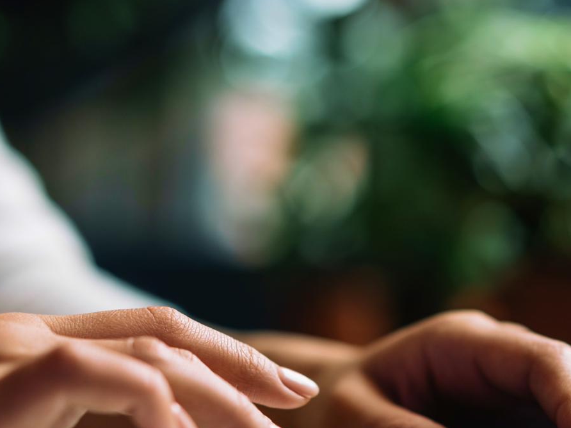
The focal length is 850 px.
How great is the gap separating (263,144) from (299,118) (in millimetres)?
453

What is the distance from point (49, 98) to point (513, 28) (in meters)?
0.98

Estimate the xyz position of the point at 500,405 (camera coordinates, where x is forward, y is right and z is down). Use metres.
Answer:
(0.41, 0.10, 0.09)

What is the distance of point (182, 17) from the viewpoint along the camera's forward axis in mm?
1880

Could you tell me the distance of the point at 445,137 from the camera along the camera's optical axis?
1.15 m

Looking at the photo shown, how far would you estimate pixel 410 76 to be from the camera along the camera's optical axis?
4.31 feet

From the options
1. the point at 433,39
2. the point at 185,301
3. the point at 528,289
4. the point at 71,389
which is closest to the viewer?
the point at 71,389

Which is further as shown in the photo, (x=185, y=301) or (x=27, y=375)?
(x=185, y=301)

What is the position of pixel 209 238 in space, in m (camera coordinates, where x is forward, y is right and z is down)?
(1.99, -0.18, 0.06)

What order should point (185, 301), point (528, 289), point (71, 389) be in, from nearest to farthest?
point (71, 389), point (528, 289), point (185, 301)

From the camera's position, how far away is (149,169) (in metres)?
1.95

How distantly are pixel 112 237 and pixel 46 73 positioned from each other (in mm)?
373

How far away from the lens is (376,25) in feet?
5.71

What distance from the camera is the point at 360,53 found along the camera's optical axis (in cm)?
161

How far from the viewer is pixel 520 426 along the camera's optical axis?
0.41 metres

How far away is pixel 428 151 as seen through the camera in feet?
3.84

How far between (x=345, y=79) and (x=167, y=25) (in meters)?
0.51

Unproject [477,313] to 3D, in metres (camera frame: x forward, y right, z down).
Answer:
(0.43, 0.10, 0.05)

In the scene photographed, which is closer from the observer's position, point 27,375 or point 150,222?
point 27,375

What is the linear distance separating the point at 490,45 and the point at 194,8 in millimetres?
884

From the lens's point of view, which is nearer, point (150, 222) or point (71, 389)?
point (71, 389)

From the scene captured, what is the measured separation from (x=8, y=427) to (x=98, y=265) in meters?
1.45

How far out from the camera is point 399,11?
2.00 meters
